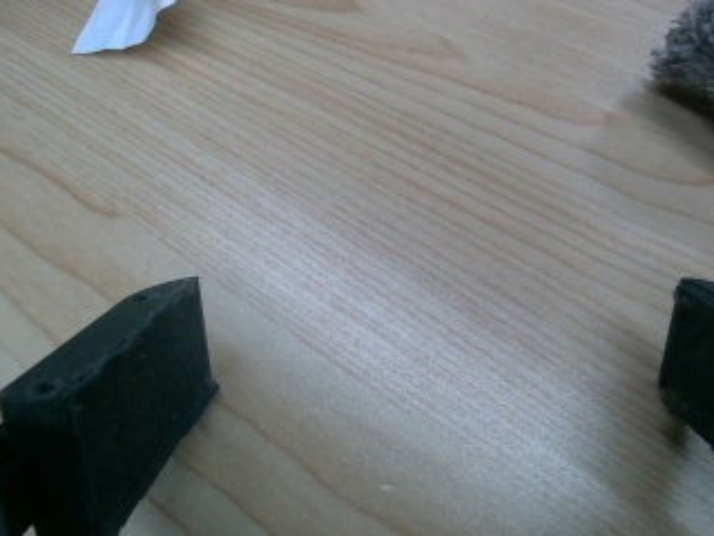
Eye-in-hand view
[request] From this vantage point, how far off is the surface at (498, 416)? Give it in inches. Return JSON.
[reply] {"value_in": 3.6}
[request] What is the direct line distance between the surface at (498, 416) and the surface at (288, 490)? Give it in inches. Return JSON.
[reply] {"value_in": 1.6}
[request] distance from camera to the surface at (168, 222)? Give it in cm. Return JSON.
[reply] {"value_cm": 11.7}
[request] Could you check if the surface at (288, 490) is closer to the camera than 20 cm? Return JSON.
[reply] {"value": true}
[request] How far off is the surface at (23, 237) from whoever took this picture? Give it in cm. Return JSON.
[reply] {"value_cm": 11.8}
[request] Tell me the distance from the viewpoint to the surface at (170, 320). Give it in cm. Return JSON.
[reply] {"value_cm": 7.4}
